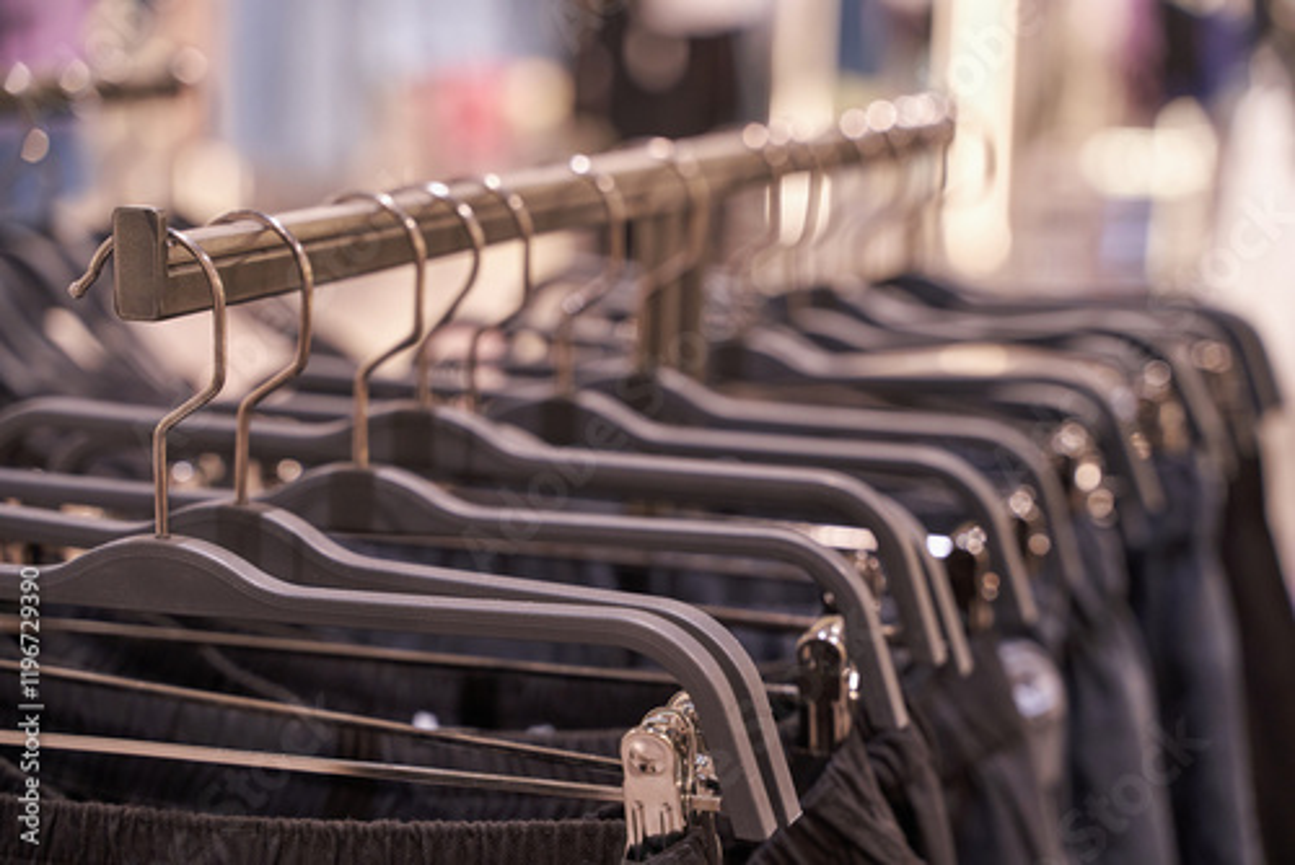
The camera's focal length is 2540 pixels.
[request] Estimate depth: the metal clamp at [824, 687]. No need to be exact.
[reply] 921 mm
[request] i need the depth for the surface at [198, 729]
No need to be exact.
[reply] 947 mm
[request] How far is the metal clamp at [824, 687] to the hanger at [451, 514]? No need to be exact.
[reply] 152 mm
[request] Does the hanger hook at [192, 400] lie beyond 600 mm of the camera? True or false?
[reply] True
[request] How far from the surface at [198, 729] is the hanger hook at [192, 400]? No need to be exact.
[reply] 139 mm
